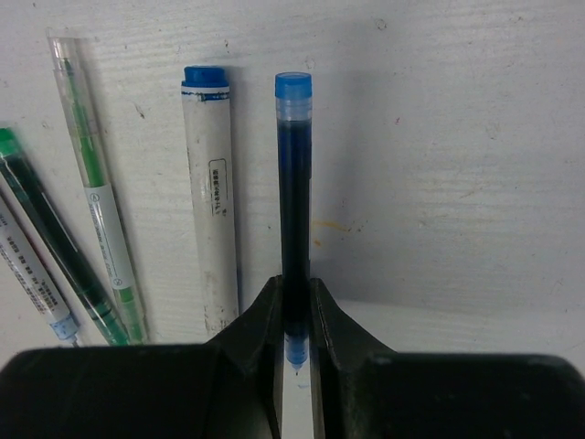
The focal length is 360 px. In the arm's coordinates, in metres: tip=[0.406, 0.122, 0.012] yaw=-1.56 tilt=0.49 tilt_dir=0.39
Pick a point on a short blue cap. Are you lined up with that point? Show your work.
Short blue cap: at (293, 84)
Going straight down, the gripper lands at: (296, 268)
Gap right in the picture: about 0.005 m
Gap up in the picture: about 0.072 m
Picture right, in the arm's axes = (cos(yaw), sin(yaw)) = (cos(-1.56), sin(-1.56)) = (0.011, -1.000)
Picture up, in the arm's axes = (-sin(yaw), cos(yaw)) = (1.000, 0.011)
Move = gap right * picture right + gap up * picture up = 0.005 * (0.011, -1.000) + 0.072 * (1.000, 0.011) = (0.072, -0.004) m
Goal = tip + move = (0.406, 0.122) + (0.072, -0.004) = (0.478, 0.118) m
Length of the move = sqrt(0.072^2 + (-0.004)^2) = 0.072 m
Lined up (within 0.02 m)? 0.072 >= 0.02, so no
